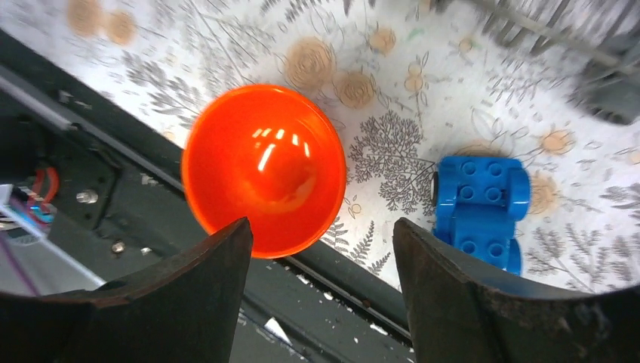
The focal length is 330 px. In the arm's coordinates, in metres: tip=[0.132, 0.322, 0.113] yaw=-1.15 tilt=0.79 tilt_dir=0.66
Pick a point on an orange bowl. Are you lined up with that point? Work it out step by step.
Orange bowl: at (265, 165)
Going straight down, the gripper lands at: (342, 205)
Offset right in the image ≈ -0.063 m
Offset up in the image ≈ 0.023 m
Image right, in the arm's axes = (cos(yaw), sin(yaw)) = (cos(-1.15), sin(-1.15)) = (0.408, -0.913)
Image up, in the arm's axes = (-sin(yaw), cos(yaw)) = (0.913, 0.408)
Move = offset right × image right + offset up × image up = -0.063 × (0.408, -0.913) + 0.023 × (0.913, 0.408) = (-0.005, 0.067) m
Goal = tip + move = (0.132, 0.322) + (-0.005, 0.067) = (0.127, 0.389) m
Distance to move = √((-0.005)² + 0.067²) = 0.067 m
Lined up (within 0.02 m)? 0.067 ≥ 0.02, so no
